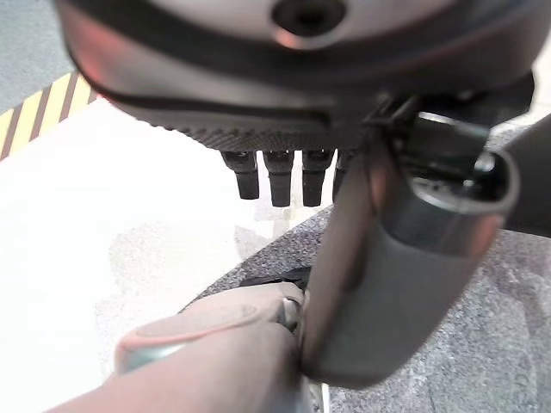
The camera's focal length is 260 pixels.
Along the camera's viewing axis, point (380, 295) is 6.2 cm out.
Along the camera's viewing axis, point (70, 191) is 44.9 cm out.
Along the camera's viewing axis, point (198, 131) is 6.9 cm out.
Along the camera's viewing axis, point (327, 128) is 6.4 cm out.
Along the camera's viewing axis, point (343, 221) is 6.7 cm out.
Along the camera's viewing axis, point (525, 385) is 46.2 cm out.
